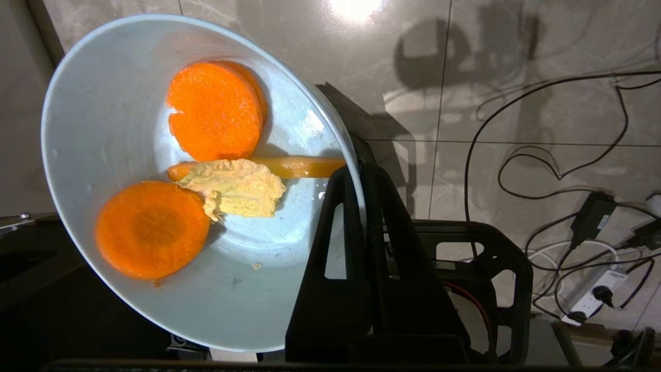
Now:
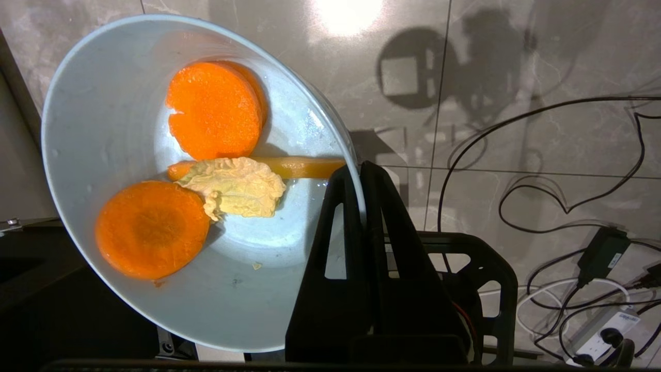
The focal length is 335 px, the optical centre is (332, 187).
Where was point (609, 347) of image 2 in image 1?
[601, 304]
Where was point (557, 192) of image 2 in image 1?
[550, 161]
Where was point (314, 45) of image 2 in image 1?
[331, 32]
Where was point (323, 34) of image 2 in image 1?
[339, 22]
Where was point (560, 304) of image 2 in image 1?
[555, 265]
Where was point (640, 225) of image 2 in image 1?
[626, 189]
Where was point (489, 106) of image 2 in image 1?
[488, 83]
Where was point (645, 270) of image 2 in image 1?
[632, 232]
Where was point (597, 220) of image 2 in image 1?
[587, 186]
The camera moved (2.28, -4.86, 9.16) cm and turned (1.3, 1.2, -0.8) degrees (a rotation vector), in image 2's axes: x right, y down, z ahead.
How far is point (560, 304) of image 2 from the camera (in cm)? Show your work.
Match in image 1: (555, 265)
Lens distortion: small
Without the rotation = (555, 265) rotated by (-1.3, -1.2, 0.8) degrees = (545, 275)
Shift in y = 275 − 304 = -29 px
Pixels from centre = 275 − 187 = 88 px
Depth = (focal length × move down − pixels from centre × move ahead) / shift = (335 × (-4.86) − 88 × 9.16) / (-29) = (-1628.1 − 806.08) / (-29) = -2434.18 / (-29) = 83.9 cm
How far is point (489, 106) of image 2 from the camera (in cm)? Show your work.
Match in image 1: (488, 83)
Lens distortion: small
Without the rotation = (488, 83) rotated by (-1.3, -1.2, 0.8) degrees = (480, 94)
Shift in y = 94 − 106 = -12 px
Pixels from centre = 94 − 187 = -93 px
Depth = (focal length × move down − pixels from centre × move ahead) / shift = (335 × (-4.86) − (-93) × 9.16) / (-12) = (-1628.1 − (-851.88)) / (-12) = -776.22 / (-12) = 64.7 cm
